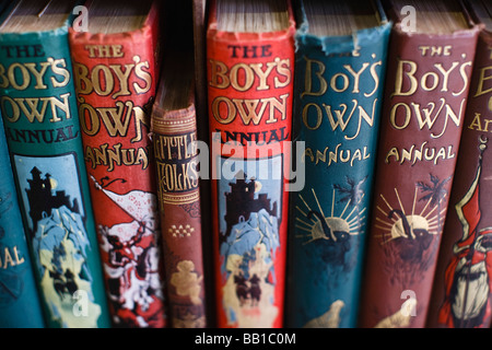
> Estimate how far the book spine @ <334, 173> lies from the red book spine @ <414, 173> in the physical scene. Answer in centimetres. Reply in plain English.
The vector from the red book spine @ <414, 173> to the book spine @ <334, 173> has a length of 6.3 centimeters.
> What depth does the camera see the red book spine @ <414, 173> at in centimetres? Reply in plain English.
The range from the camera to the red book spine @ <414, 173> is 59.9 centimeters.
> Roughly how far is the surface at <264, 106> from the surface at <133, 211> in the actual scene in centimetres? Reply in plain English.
The Euclidean distance from the surface at <264, 106> to the surface at <133, 211> measures 13.9 centimeters.
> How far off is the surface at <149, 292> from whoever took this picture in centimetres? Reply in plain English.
From where the picture was taken, the surface at <149, 292> is about 65.9 centimeters away.
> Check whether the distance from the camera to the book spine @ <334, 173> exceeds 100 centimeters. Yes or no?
No.
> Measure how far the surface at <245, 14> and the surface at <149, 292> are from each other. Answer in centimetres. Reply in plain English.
The surface at <245, 14> and the surface at <149, 292> sit about 24.9 centimeters from each other.
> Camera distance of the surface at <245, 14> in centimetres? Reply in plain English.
Measured from the camera, the surface at <245, 14> is 57.1 centimeters away.
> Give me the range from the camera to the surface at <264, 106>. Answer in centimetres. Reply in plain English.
From the lens, the surface at <264, 106> is about 56.4 centimeters away.
